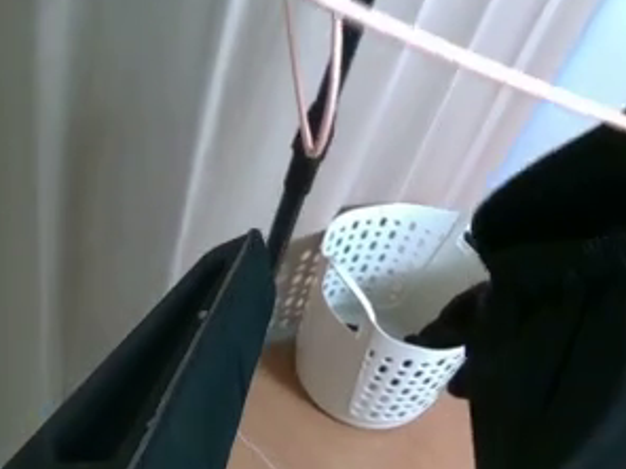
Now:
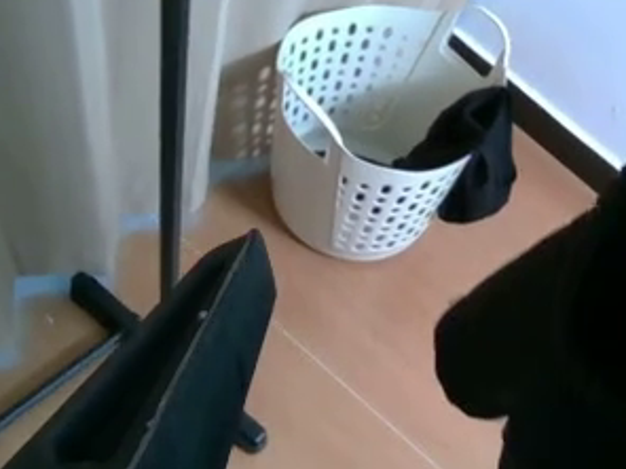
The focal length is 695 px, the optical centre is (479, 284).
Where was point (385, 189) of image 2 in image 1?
[407, 363]
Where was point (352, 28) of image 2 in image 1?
[382, 221]
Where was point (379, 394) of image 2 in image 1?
out of view
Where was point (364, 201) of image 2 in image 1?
[385, 373]
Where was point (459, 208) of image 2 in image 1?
[464, 382]
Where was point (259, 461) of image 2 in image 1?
out of view
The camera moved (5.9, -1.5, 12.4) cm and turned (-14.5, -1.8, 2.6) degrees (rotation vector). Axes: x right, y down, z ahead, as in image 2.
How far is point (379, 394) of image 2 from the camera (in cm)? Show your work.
In image 1: out of view, so can't triangulate
Depth by eye: about 122.6 cm
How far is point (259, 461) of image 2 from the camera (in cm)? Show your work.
In image 1: out of view, so can't triangulate
Depth by eye: about 109.2 cm
